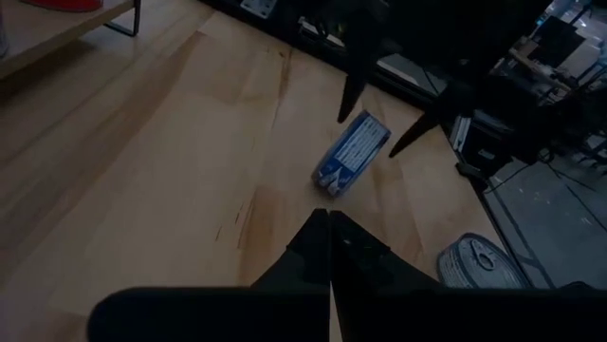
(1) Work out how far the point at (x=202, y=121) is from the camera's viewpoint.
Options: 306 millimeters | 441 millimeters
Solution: 306 millimeters
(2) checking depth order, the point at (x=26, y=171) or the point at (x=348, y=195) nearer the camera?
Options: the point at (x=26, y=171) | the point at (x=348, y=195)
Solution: the point at (x=26, y=171)
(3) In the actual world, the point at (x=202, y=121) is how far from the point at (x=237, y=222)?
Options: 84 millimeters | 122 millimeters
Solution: 122 millimeters
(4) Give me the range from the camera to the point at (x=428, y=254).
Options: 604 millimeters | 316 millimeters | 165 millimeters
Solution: 316 millimeters
